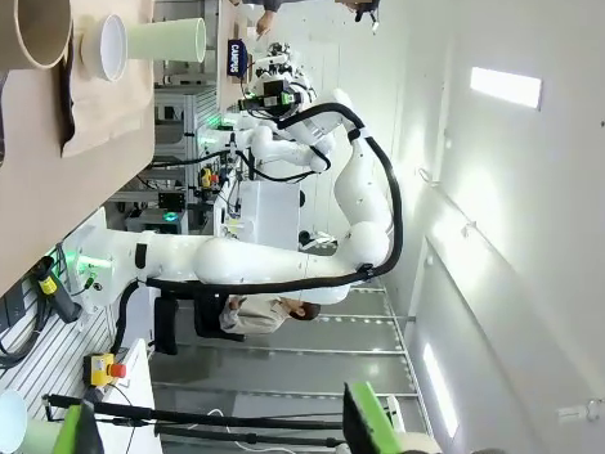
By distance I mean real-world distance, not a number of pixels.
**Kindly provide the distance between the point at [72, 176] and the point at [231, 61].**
about 6 ft

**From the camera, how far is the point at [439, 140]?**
about 13 ft

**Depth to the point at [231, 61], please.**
about 8 ft

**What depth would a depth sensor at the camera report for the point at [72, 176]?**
about 2 ft

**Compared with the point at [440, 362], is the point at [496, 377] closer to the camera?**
yes

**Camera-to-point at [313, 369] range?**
about 13 ft

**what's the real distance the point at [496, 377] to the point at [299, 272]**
about 7 ft

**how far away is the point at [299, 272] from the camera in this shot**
about 3 ft

